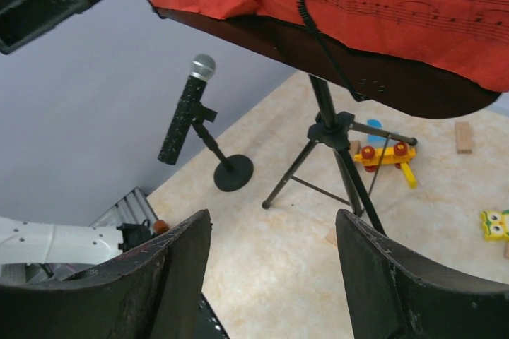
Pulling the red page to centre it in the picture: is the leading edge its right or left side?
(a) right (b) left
(b)
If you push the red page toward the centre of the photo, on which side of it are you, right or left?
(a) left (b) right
(b)
